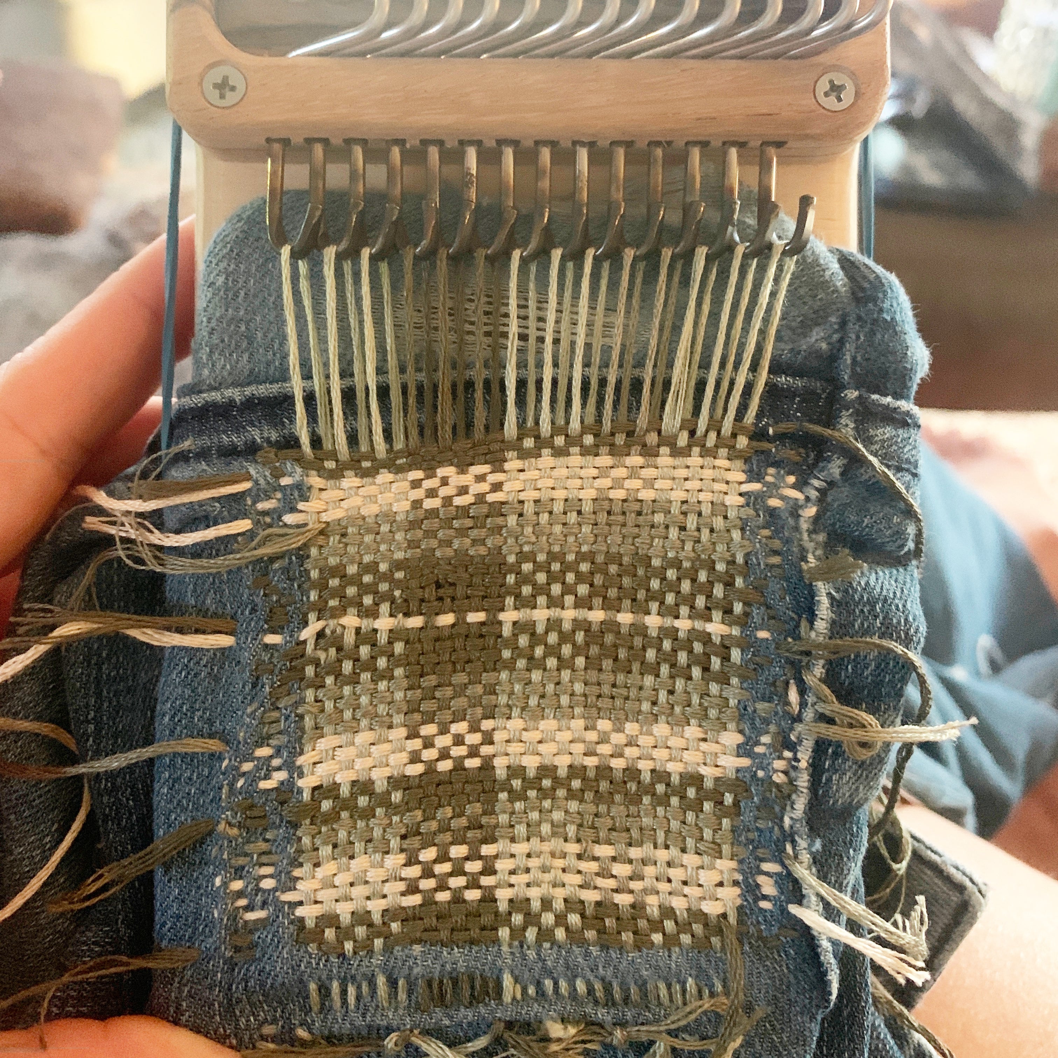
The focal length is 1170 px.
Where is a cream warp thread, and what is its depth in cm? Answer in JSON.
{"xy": [334, 352], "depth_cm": 13.6}
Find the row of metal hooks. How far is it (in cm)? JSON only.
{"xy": [542, 211], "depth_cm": 13.4}
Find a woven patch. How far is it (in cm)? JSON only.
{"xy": [522, 698], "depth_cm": 14.1}
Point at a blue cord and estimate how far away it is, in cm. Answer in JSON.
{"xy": [170, 280], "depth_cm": 15.0}
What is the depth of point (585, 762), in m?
0.141
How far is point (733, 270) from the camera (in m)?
0.135
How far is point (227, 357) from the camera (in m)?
0.139
